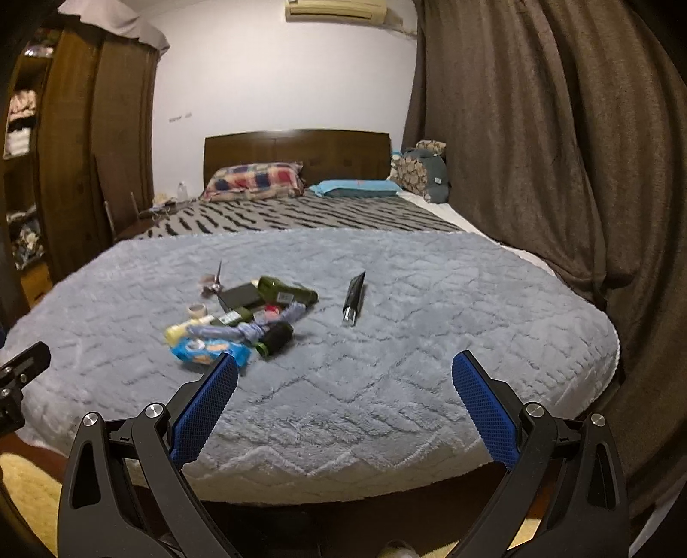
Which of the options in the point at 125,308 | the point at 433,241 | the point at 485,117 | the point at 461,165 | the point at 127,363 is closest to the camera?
the point at 127,363

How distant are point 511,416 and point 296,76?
231.6 cm

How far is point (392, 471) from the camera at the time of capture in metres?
0.245

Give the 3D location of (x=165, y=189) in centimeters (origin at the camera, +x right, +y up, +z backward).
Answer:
(-153.1, 80.6, -180.1)

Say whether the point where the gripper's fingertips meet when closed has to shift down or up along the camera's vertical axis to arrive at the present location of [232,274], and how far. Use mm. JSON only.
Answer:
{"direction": "up", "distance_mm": 54}

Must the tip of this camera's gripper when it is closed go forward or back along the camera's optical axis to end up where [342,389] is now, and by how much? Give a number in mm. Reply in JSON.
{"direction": "forward", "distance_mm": 152}

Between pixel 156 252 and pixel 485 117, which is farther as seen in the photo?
pixel 485 117

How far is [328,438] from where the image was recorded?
0.244 m

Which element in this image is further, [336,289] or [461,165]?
[461,165]

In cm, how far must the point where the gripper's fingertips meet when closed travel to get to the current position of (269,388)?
18.9

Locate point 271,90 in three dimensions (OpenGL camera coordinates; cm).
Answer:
(-56.6, 151.2, -163.1)

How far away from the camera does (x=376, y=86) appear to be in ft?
5.643

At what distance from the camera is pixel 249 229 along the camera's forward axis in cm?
93.6

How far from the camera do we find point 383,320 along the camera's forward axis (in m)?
0.396

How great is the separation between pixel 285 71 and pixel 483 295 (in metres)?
2.149

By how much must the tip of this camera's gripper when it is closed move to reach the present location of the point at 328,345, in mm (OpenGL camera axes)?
(-21, -47, -215)

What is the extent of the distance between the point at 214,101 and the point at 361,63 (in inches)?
48.55

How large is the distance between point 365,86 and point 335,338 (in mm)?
2155

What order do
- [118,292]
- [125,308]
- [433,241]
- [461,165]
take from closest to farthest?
1. [125,308]
2. [118,292]
3. [433,241]
4. [461,165]

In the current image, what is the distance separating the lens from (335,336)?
1.179 feet

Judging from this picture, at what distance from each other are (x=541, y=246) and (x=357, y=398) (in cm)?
96.2

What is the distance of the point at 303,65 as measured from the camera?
61.72 inches

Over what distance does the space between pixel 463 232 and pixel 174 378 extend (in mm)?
1010

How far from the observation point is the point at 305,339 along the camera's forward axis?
0.353m

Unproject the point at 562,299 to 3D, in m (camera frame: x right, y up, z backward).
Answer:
(0.511, -0.039, -0.460)

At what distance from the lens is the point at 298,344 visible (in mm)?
345

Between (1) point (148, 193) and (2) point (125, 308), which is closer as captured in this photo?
(2) point (125, 308)
